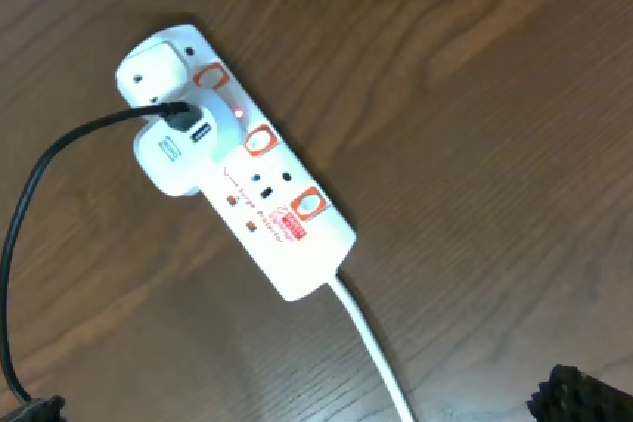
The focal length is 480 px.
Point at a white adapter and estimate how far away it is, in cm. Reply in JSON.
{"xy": [210, 149], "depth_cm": 29.4}
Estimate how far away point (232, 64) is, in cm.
34.7
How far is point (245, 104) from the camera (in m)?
0.326
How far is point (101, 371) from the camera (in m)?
0.383
